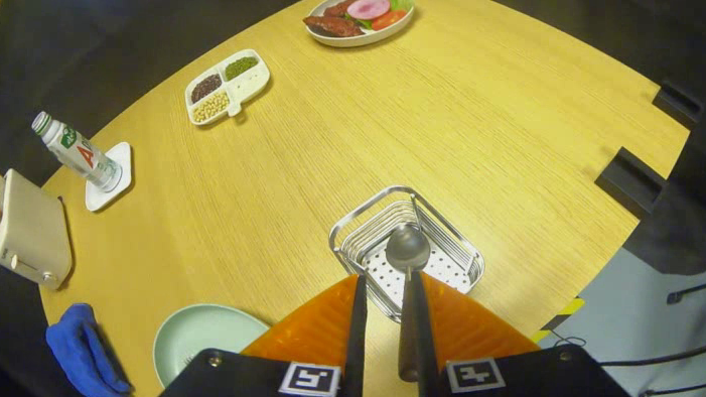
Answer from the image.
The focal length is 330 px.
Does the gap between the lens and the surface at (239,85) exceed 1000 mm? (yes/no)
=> no
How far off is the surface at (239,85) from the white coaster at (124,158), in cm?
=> approx 26.4 cm
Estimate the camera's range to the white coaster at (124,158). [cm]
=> About 48.9 cm.
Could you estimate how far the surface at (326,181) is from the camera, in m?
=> Around 0.361 m.
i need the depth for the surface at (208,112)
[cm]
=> The camera is 47.4 cm from the surface at (208,112).
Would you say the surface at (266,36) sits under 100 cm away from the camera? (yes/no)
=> yes
